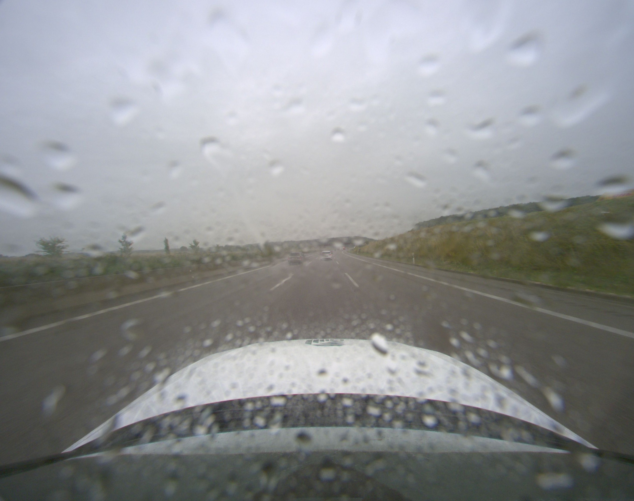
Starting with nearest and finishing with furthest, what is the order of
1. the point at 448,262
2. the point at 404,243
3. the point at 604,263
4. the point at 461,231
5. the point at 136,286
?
1. the point at 136,286
2. the point at 604,263
3. the point at 448,262
4. the point at 461,231
5. the point at 404,243

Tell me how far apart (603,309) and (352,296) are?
6056 mm

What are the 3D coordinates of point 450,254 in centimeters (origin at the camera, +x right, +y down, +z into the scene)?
(1240, 54, 2275)

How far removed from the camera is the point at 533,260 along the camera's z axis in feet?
43.9

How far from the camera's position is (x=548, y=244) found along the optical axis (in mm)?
13455

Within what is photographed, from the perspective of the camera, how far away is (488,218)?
88.0 ft

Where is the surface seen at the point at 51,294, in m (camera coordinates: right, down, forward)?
(-7.05, 1.16, 6.19)

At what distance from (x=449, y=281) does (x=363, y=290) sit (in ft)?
15.5

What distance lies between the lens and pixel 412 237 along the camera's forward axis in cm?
4301

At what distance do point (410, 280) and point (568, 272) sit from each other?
7.29 metres

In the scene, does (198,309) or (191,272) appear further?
(191,272)

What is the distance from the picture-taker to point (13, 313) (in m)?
5.33

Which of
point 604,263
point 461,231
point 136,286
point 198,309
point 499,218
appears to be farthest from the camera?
point 461,231

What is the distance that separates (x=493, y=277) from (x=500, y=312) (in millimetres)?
7998

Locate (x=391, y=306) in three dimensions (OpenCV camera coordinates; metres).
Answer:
(1.87, 1.51, 6.33)

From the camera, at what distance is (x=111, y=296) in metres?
7.80

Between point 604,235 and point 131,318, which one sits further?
point 604,235

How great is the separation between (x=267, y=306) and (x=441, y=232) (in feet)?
104

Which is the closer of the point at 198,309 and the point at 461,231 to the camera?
the point at 198,309

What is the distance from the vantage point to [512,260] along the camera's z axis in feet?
48.9

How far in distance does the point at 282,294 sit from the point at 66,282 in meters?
5.96

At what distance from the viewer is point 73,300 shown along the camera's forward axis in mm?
6663

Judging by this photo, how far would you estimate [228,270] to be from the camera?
16.9 m
